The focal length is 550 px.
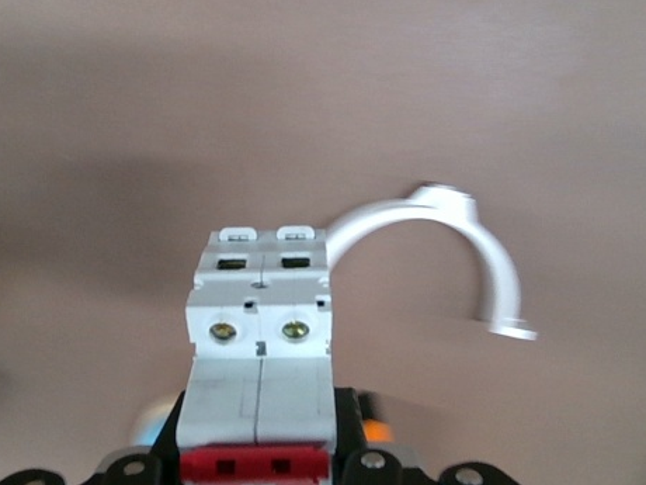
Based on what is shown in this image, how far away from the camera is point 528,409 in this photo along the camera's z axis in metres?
0.364

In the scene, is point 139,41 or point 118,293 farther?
point 118,293

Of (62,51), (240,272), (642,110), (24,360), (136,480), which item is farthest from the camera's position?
(24,360)

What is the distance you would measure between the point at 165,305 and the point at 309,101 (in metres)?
0.148

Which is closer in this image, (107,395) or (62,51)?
(62,51)

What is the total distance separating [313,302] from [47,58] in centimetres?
23.4

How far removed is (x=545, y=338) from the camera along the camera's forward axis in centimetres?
34.7

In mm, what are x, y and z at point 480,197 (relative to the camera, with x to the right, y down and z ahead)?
(90, -26, 314)

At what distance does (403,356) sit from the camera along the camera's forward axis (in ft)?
1.136

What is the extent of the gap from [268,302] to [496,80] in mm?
220

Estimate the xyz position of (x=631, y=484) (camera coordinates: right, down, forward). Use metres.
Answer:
(0.213, 0.167, 0.388)

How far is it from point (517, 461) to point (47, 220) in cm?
34.0

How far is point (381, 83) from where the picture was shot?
29.0cm

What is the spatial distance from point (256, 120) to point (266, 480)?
0.213 m

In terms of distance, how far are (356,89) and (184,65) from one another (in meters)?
0.092

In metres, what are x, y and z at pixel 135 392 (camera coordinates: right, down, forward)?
(-0.119, 0.096, 0.345)

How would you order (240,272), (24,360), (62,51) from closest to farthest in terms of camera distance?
(240,272) → (62,51) → (24,360)

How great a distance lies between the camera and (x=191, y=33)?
10.87 inches

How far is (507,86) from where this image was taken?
294 millimetres

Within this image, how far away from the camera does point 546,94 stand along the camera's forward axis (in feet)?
0.974

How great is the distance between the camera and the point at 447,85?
0.292 metres

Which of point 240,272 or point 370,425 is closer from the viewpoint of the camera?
point 240,272

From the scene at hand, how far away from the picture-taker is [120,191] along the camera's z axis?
30.2cm
